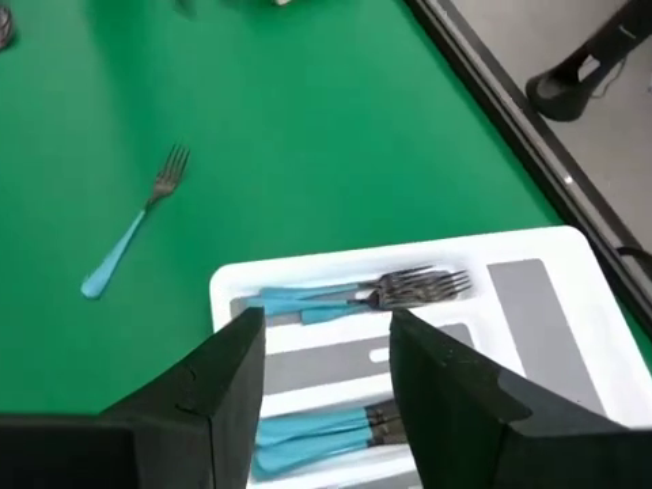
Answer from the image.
depth to the spot at (22,144)	0.413 m.
z offset the spot at (198,78) from the spot at (45,322)	0.142 m.
d(the spot at (351,31), the spot at (198,78))	0.219 m.
farther object (the spot at (351,31) | the spot at (406,211))	The spot at (351,31).
the spot at (272,328) camera depth	0.403 m.
